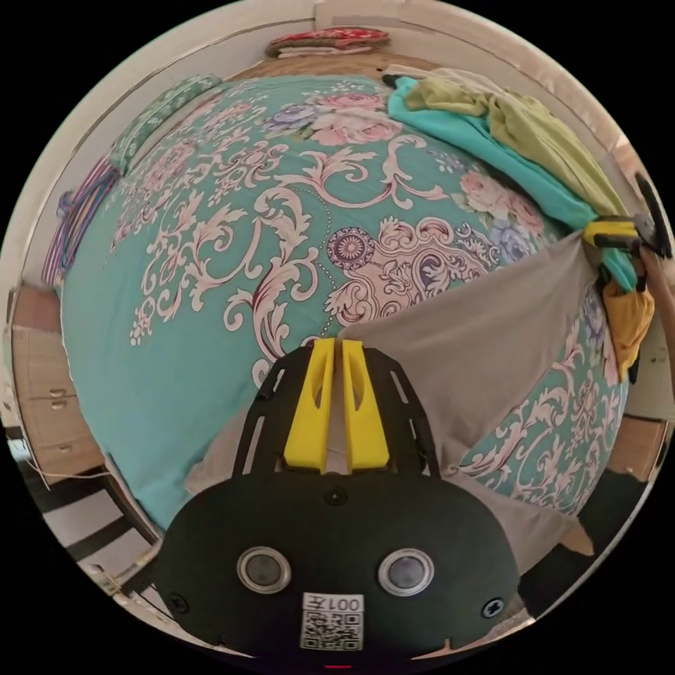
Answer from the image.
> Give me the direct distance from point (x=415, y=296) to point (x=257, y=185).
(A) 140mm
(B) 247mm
(B)
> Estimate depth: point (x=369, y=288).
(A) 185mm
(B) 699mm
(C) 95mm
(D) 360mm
(A)
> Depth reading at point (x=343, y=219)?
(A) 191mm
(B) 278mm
(A)
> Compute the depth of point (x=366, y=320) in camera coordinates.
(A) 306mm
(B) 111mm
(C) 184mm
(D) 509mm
(C)
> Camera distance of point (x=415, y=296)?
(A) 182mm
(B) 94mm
(A)
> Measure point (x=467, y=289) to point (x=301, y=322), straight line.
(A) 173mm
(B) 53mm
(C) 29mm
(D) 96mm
(A)
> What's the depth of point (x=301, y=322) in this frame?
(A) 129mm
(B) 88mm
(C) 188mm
(C)
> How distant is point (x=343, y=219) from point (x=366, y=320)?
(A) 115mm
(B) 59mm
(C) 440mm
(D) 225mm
(A)
